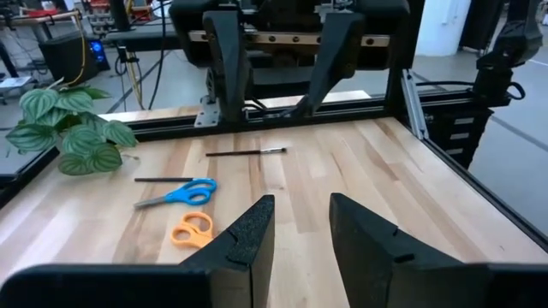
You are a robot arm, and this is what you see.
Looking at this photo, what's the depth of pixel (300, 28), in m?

0.229m from the camera.

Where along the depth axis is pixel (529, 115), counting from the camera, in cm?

232.8cm from the camera.

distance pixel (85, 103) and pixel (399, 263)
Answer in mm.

Around 574mm, point to point.

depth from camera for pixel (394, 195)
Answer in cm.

40.6cm.

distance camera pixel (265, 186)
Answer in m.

0.442m or so.

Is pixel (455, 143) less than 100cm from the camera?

yes

